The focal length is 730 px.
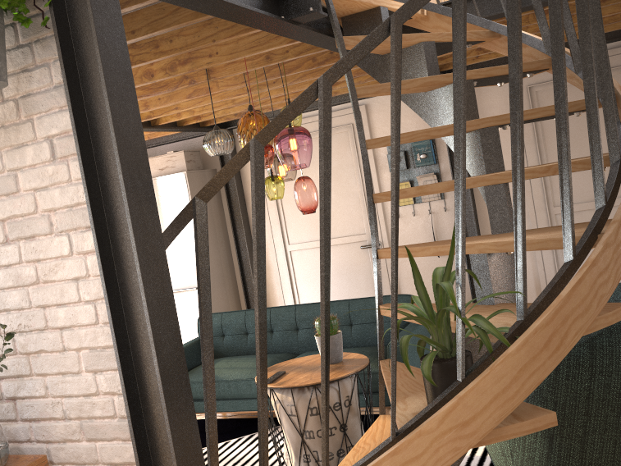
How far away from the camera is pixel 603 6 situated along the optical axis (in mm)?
4300

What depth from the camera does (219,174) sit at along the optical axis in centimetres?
210

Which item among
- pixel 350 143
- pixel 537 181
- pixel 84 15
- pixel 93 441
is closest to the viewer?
pixel 84 15

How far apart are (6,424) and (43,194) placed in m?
0.78

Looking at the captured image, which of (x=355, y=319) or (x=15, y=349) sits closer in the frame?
(x=15, y=349)

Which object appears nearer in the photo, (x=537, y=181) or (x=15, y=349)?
(x=15, y=349)

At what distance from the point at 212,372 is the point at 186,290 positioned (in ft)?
15.7

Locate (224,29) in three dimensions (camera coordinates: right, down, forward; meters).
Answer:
(-0.40, -0.93, 3.32)

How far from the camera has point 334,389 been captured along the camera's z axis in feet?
12.9

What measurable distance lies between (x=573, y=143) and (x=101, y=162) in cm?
486

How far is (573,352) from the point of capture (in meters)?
2.96

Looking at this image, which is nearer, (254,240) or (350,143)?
(254,240)

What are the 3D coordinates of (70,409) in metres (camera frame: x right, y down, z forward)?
(-0.74, 0.54, 2.21)

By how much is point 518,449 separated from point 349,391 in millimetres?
1060

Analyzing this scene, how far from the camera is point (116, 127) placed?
6.30ft

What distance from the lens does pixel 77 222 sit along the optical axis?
2114 millimetres

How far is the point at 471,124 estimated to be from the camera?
3001 millimetres

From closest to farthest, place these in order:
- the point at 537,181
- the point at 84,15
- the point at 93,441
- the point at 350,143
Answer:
the point at 84,15, the point at 93,441, the point at 537,181, the point at 350,143

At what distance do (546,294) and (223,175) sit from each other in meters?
1.00

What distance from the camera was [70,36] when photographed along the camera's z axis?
1.99m

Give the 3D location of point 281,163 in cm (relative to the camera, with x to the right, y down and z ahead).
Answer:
(-17, -40, 423)

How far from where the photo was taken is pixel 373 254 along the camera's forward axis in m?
3.03

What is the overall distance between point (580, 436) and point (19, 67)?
2515 mm
